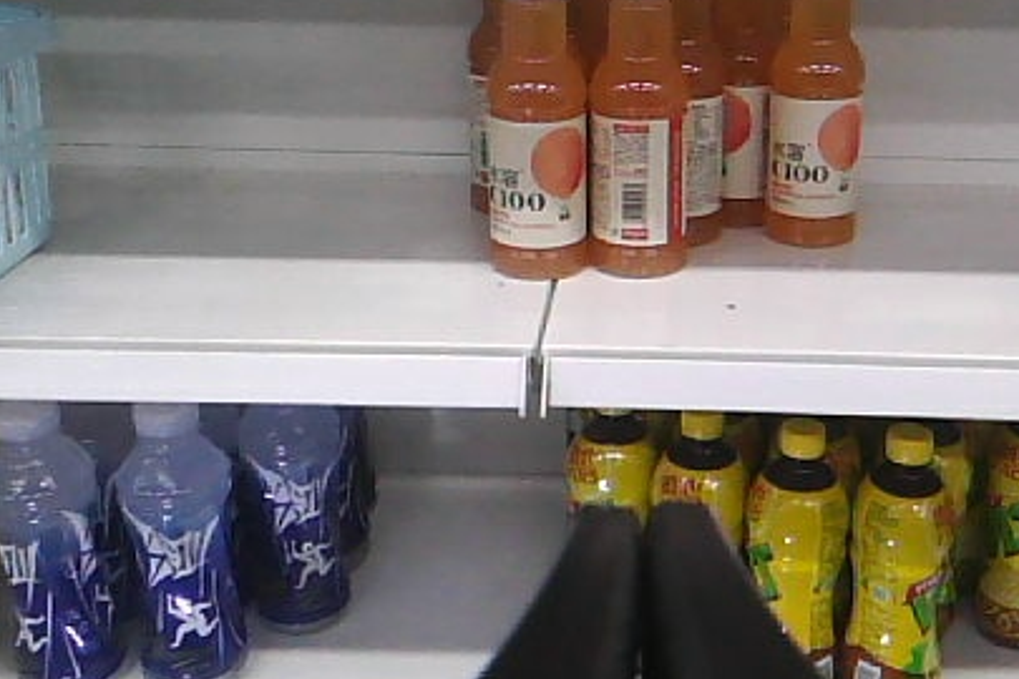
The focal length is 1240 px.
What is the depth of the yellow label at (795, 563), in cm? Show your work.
Physical span ≈ 5.8 cm
Edge pixels: (752, 559), (839, 569)
Apparent span = √((839 − 752)² + (569 − 559)²) = 88 px
Depth = focal length × physical span / apparent span = 1240 × 5.8 / 88 = 81.7 cm
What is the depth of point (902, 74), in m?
0.988
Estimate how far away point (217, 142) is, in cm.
101.3
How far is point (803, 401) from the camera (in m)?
0.700
